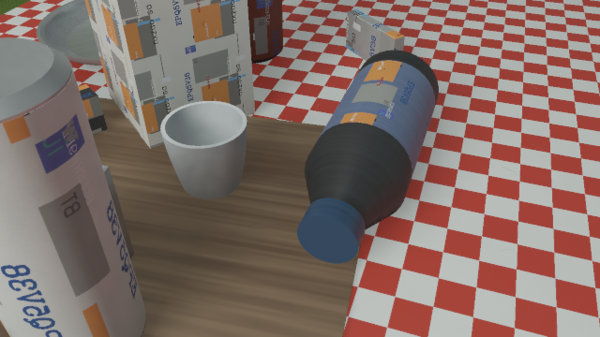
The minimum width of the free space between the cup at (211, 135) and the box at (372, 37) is 159 millimetres.
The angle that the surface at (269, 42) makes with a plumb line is 0°.
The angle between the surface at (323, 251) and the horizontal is 90°.
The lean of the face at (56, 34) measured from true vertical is 65°.
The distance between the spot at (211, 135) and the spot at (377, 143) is 115 millimetres.
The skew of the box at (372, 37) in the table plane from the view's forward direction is 31°.
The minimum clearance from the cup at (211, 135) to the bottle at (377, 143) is 39 millimetres.
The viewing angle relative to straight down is 51°.
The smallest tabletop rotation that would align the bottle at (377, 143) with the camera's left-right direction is 69°.
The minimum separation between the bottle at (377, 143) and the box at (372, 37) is 68 millimetres.
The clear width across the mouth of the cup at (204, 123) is 44 millimetres.
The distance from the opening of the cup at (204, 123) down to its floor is 37 millimetres.
